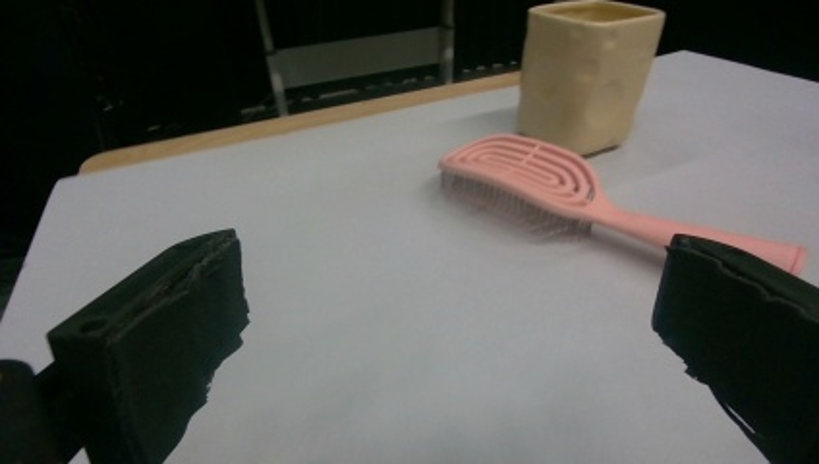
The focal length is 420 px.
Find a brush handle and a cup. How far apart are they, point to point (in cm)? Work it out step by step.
Brush handle: pixel (651, 229), depth: about 24.8 cm
Cup: pixel (592, 37), depth: about 30.2 cm
Difference in the image plane: about 13.9 cm
Depth difference = 30.2 - 24.8 = 5.4 cm
Straight-line distance = sqrt(difference in the image plane^2 + depth difference^2) = sqrt(13.9^2 + 5.4^2) = 14.9 cm
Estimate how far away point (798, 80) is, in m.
0.503
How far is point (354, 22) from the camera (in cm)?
167.3
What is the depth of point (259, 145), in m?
0.410
